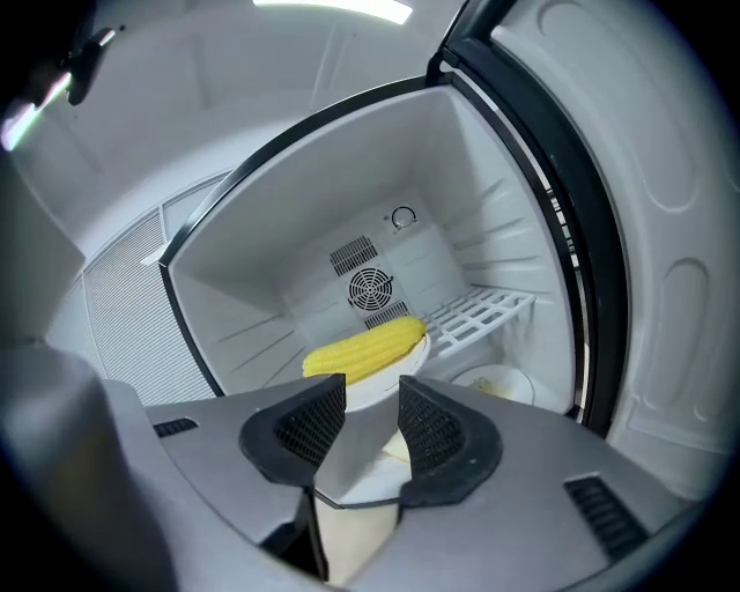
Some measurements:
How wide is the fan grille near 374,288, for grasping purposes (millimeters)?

Approximately 80 millimeters

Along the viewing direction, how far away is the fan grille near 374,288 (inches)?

Approximately 12.5 inches

